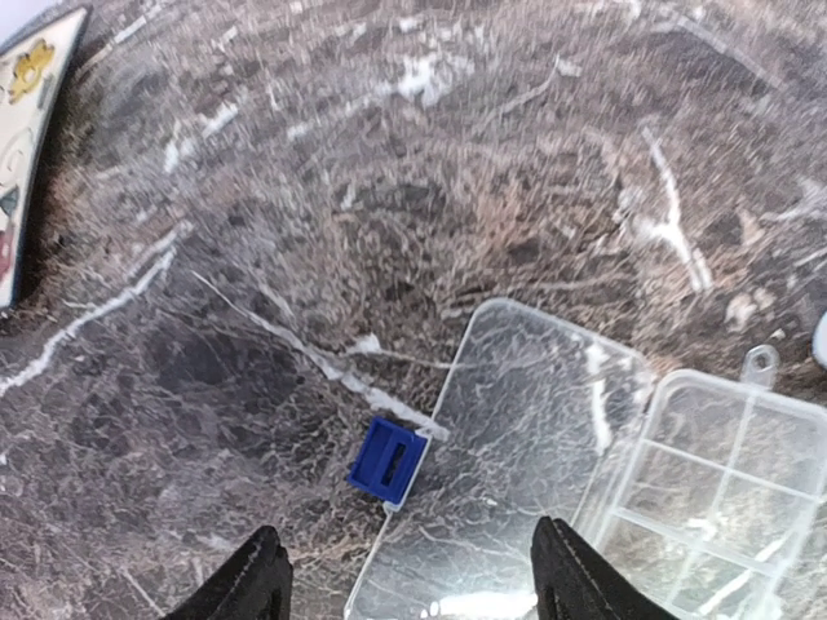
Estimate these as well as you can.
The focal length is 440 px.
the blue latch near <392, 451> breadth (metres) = 0.020
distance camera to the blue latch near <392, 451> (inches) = 5.6
